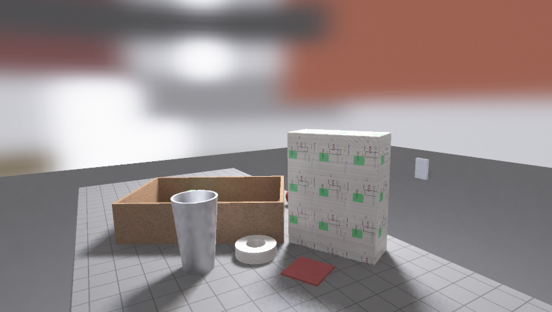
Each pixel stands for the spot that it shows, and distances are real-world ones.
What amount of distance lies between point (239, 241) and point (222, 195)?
0.780 ft

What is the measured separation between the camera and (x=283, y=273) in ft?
1.54

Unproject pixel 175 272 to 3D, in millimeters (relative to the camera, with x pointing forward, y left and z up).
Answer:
(486, 149, -172)

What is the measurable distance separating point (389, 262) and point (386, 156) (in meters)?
0.16

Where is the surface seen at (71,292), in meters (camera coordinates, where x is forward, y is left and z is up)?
(0.440, 0.274, -0.183)

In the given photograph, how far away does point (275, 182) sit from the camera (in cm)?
75.7

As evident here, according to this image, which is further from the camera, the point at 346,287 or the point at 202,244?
the point at 202,244

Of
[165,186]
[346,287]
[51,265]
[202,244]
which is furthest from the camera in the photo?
[51,265]

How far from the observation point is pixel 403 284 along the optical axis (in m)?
0.44

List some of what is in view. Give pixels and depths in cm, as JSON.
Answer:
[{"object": "cup", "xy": [196, 229], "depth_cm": 45.8}, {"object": "box", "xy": [339, 192], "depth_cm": 50.7}, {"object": "tile", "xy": [308, 271], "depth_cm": 47.4}]

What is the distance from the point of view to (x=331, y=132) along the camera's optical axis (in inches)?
20.88

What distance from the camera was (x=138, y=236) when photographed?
581mm

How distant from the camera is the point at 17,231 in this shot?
7.454ft

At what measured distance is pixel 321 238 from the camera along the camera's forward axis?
538mm

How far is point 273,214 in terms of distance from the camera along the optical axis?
567 mm

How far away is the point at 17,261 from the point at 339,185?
2.10m

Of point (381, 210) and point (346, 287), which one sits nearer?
point (346, 287)

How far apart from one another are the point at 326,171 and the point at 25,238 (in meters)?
2.43
